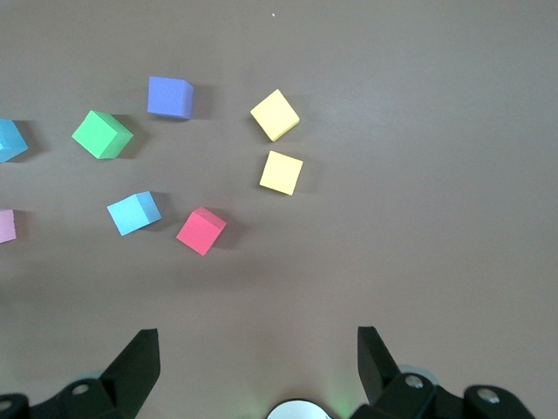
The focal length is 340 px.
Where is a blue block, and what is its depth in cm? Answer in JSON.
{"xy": [171, 95], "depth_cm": 57.5}
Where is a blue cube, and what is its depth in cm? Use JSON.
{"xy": [136, 211], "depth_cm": 60.3}
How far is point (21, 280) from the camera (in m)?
0.696
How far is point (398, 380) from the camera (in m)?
0.107
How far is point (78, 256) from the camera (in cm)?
68.5
